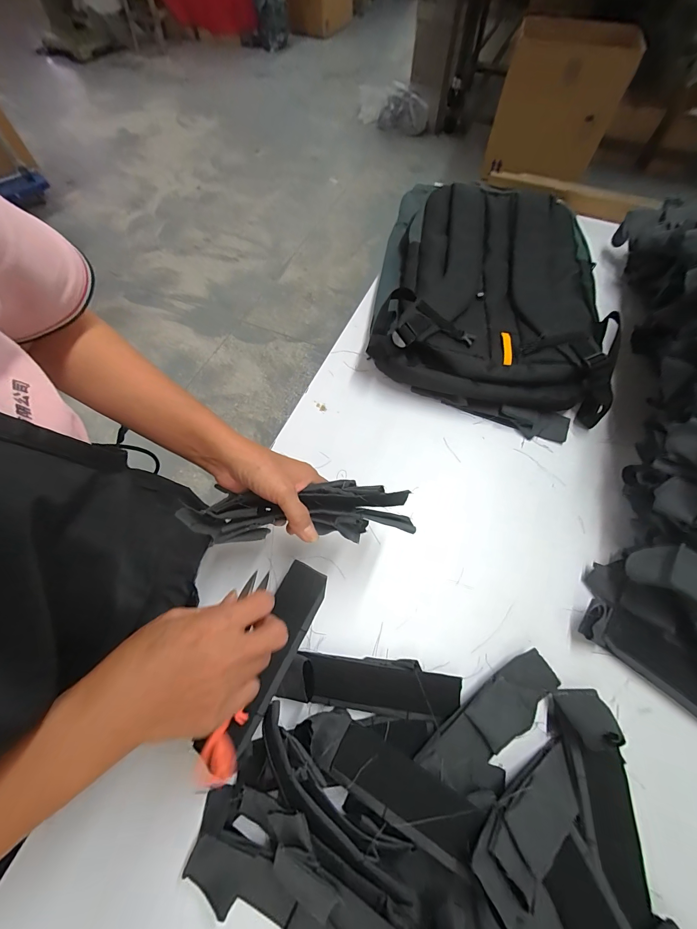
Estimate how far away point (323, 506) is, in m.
0.312
